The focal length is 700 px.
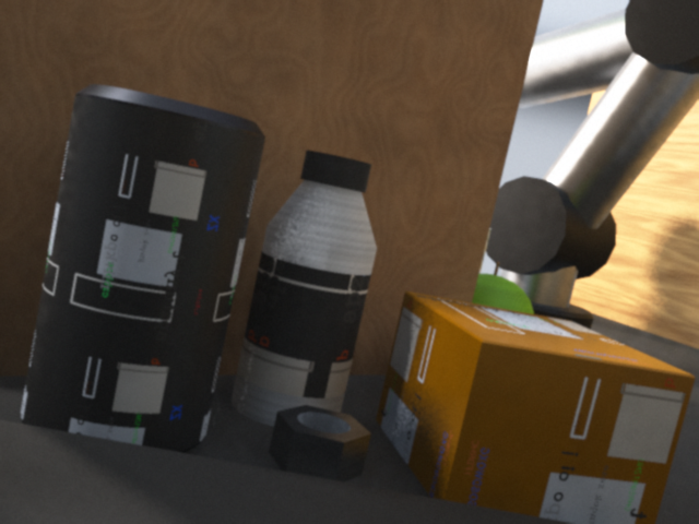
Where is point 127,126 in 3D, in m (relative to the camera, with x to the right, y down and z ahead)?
(-0.069, -0.042, 0.218)

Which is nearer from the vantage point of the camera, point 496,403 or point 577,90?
point 496,403

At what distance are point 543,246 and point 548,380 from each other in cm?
42.6

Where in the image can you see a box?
(530, 413)

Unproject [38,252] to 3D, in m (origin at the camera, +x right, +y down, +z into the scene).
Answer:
(-0.128, -0.004, 0.291)

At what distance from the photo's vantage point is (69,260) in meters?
0.227

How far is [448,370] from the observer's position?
0.267 meters

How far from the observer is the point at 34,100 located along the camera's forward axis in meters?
0.277

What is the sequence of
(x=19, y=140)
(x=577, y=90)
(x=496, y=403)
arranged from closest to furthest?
(x=496, y=403) < (x=19, y=140) < (x=577, y=90)

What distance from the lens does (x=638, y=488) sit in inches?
10.59

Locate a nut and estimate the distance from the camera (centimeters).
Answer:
[319, 447], 25.4 centimeters

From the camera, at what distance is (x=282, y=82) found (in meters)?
0.342

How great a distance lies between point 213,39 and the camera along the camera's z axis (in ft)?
1.039

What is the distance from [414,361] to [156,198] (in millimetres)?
136

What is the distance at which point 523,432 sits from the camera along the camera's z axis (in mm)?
254

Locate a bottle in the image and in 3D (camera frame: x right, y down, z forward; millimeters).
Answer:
[308,294], at (-17, 14, 296)

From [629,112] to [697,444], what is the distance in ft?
1.053

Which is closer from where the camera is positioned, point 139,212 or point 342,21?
point 139,212

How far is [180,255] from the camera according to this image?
0.227 metres

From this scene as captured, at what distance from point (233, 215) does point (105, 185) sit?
42mm

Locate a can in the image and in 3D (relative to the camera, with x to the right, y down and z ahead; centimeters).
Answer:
[141, 269], at (-6.6, 0.2, 22.3)
